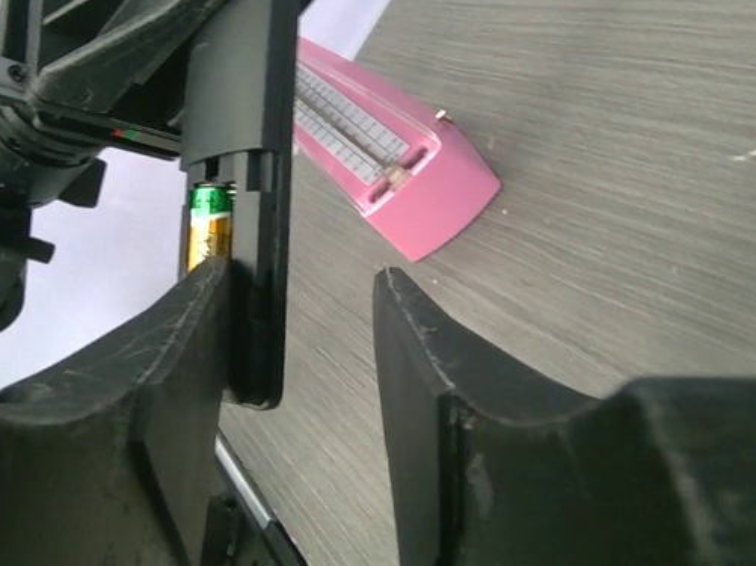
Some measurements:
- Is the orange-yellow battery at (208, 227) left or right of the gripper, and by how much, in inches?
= 0.8 to the left
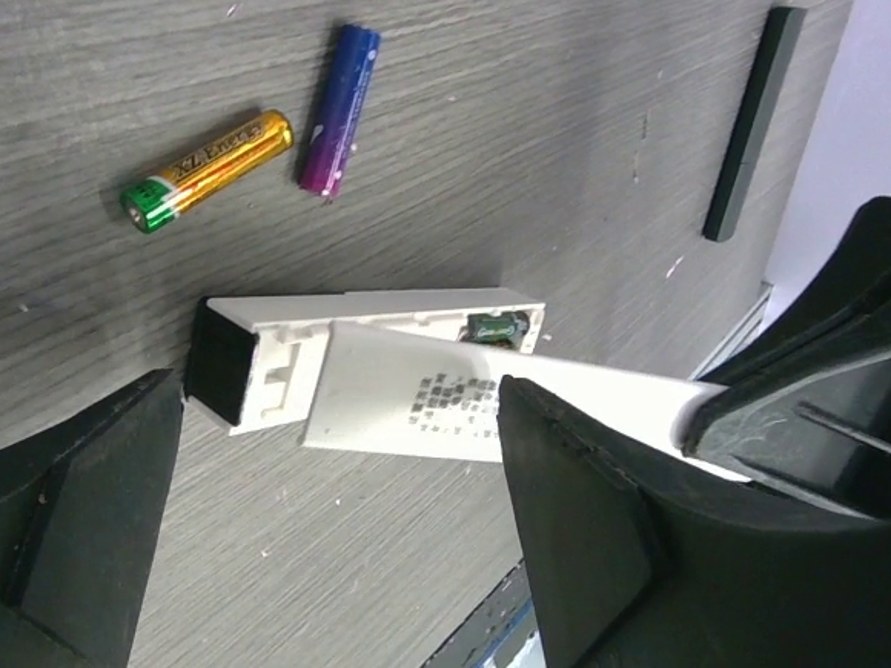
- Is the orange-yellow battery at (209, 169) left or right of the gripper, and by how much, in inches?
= 1.1 to the left
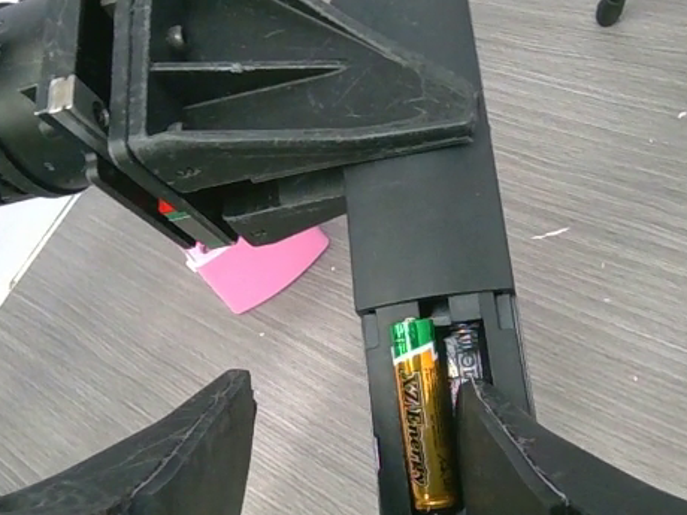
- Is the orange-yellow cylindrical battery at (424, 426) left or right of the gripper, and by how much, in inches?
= 0.6 to the right
